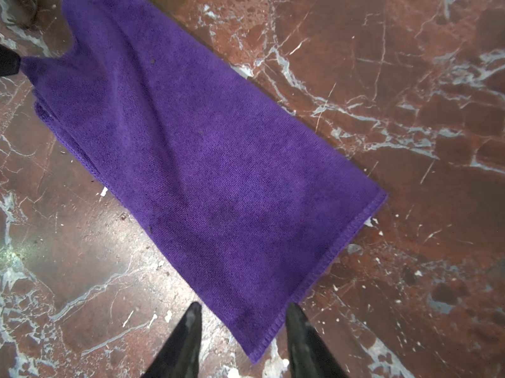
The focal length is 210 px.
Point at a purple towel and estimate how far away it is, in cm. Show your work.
Location: (250, 202)
Edges: (49, 58), (319, 276)
Span in the image = √((319 − 49)² + (276 − 58)²) = 347 px
Real span ≈ 29.6 cm
Distance = focal length × real span ÷ span in the image = 210 × 29.6 ÷ 347 = 17.9 cm
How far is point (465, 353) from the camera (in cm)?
15.3
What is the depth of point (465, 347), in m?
0.153
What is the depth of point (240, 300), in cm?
16.3
